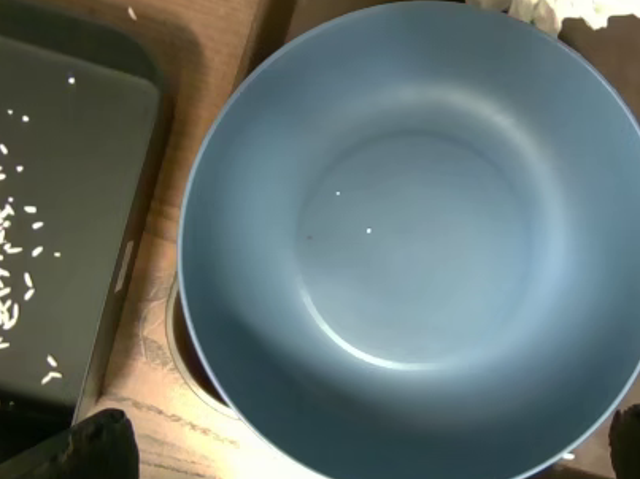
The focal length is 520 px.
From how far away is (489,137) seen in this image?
0.24m

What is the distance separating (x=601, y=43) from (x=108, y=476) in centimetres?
27.6

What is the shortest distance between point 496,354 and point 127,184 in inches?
7.61

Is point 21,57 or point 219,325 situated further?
point 21,57

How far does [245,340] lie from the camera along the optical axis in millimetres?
229

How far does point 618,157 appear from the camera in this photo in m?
0.21

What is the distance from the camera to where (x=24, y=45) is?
0.25 m

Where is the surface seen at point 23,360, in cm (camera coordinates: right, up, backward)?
(-13.7, -5.7, -25.1)

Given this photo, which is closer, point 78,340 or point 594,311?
point 594,311

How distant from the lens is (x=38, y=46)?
0.25 meters

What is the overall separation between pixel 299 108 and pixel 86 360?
154mm

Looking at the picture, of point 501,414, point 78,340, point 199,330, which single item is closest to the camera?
point 199,330

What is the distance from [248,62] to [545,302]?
0.18m

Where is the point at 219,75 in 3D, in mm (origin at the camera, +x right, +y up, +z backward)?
(-46, 78, -251)

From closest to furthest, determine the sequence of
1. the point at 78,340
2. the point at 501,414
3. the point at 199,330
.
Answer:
the point at 199,330
the point at 501,414
the point at 78,340

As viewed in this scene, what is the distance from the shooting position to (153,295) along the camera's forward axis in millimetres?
253

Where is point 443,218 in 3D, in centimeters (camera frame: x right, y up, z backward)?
(6.1, 1.0, -24.8)

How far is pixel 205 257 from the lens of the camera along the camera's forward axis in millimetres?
215

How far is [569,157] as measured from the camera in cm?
22.7

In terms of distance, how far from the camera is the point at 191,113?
0.25 meters

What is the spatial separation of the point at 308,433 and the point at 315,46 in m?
0.16

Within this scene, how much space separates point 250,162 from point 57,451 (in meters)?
0.16

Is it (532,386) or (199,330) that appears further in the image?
(532,386)
